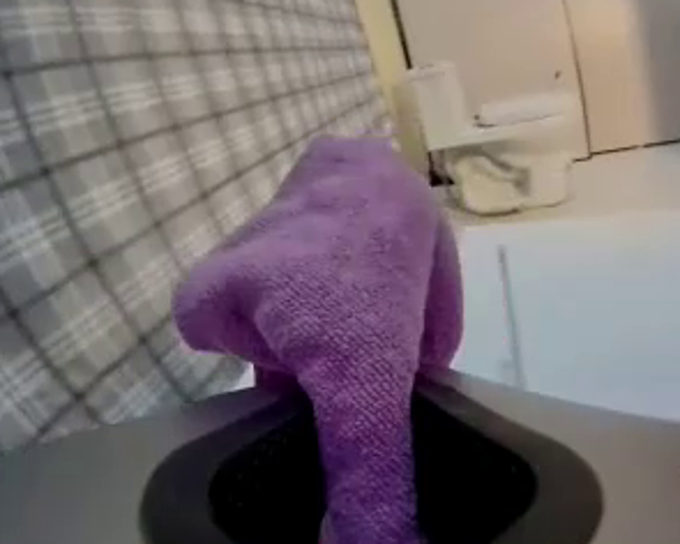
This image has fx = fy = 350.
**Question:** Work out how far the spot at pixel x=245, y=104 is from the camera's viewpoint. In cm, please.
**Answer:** Its depth is about 44.9 cm.

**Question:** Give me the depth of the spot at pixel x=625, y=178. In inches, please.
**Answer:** Its depth is about 49.0 in.

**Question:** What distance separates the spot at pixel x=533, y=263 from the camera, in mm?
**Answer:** I'd estimate 296 mm.

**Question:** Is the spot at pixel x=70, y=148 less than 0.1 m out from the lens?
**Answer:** No.

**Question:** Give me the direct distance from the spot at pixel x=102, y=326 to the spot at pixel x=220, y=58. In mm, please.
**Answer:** About 360 mm.

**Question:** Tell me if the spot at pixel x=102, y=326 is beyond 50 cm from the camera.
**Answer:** No.

